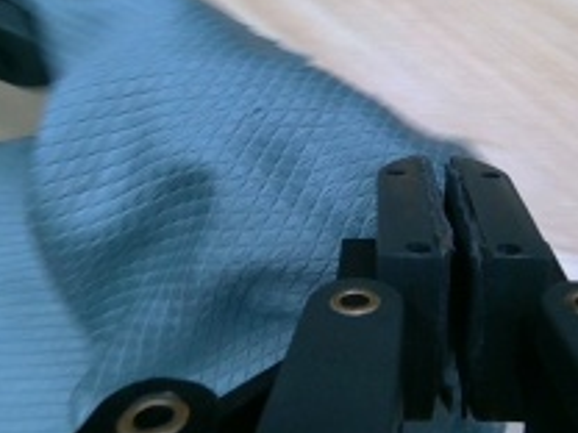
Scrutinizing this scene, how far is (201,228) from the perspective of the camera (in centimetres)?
12.7

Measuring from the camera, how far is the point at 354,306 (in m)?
0.072

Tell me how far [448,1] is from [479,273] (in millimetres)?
166

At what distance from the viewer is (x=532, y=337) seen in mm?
71

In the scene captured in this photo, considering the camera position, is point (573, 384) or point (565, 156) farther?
point (565, 156)

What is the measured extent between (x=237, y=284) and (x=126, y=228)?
2.9 cm

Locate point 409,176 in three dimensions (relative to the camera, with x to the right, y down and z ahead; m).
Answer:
(0.020, -0.007, 0.096)

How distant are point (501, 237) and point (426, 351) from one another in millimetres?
18

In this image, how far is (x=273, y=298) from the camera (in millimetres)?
123

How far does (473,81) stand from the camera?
7.66 inches

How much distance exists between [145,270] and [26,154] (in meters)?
0.084

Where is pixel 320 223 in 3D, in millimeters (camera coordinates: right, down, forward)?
(7, 1, 119)

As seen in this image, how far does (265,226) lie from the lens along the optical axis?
12.1 centimetres

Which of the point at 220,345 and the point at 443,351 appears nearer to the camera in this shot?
the point at 443,351

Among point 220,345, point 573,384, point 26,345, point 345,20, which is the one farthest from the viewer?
point 345,20

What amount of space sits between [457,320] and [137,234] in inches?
3.01

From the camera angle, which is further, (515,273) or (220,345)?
(220,345)

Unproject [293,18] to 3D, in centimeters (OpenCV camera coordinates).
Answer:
(0.2, -7.1, 21.5)

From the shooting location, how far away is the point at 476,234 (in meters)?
0.081

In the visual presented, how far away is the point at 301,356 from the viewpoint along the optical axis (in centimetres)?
6.2

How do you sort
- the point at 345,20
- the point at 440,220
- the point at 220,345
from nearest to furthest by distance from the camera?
the point at 440,220 < the point at 220,345 < the point at 345,20

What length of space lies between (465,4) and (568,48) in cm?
4.1

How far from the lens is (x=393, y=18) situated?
21.1 centimetres
